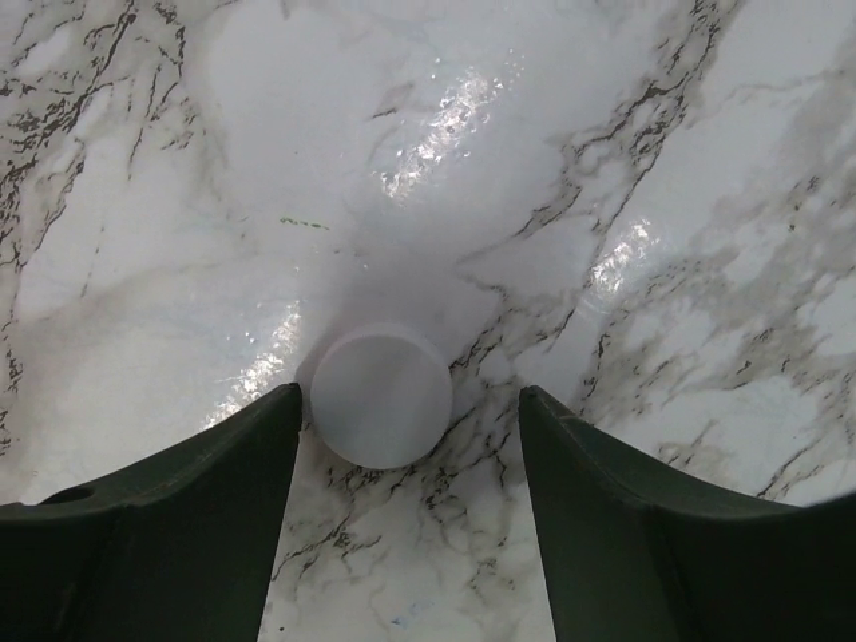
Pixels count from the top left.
Euclidean distance to the round white cap near (381, 397) from fingertips ... 8 mm
